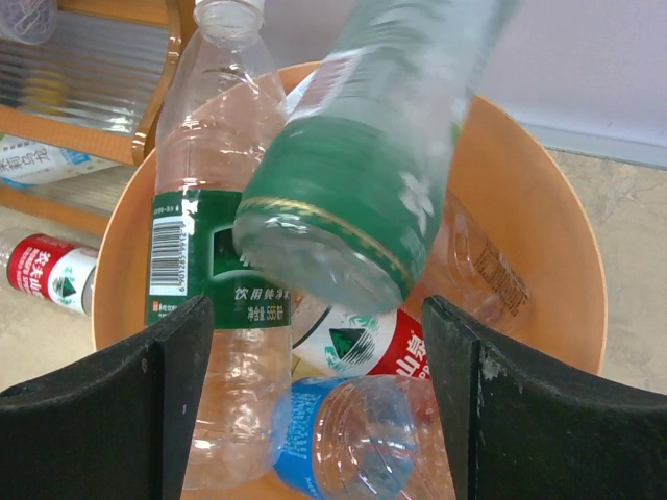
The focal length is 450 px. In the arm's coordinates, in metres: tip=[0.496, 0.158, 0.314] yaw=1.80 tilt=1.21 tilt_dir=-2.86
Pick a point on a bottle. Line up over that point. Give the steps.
Bottle: pixel (223, 115)
Spot straight below the gripper: (343, 339)
Offset right in the picture: about -0.041 m
Offset up in the picture: about 0.084 m
Picture right, in the arm's axes = (cos(yaw), sin(yaw)) = (cos(1.80), sin(1.80)) = (-0.227, 0.974)
Picture up, in the arm's axes = (-sin(yaw), cos(yaw)) = (-0.974, -0.227)
Move = offset right * picture right + offset up * picture up = -0.041 * (-0.227, 0.974) + 0.084 * (-0.974, -0.227) = (-0.073, -0.059) m
Target = tip + move = (0.496, 0.158) + (-0.073, -0.059) = (0.423, 0.099) m
Distance to move = sqrt((-0.073)^2 + (-0.059)^2) = 0.094 m
Lined up to begin with (within 0.02 m)? 0.094 >= 0.02, so no
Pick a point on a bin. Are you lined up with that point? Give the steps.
Bin: pixel (511, 186)
Spot straight below the gripper: (343, 339)
Offset right in the picture: about 0.090 m
Offset up in the picture: about 0.072 m
Picture right, in the arm's axes = (cos(yaw), sin(yaw)) = (cos(1.80), sin(1.80)) = (-0.227, 0.974)
Picture up, in the arm's axes = (-sin(yaw), cos(yaw)) = (-0.974, -0.227)
Move = offset right * picture right + offset up * picture up = 0.090 * (-0.227, 0.974) + 0.072 * (-0.974, -0.227) = (-0.091, 0.071) m
Target = tip + move = (0.496, 0.158) + (-0.091, 0.071) = (0.405, 0.229) m
Distance to move = sqrt((-0.091)^2 + 0.071^2) = 0.115 m
Lined up (within 0.02 m)? 0.115 >= 0.02, so no
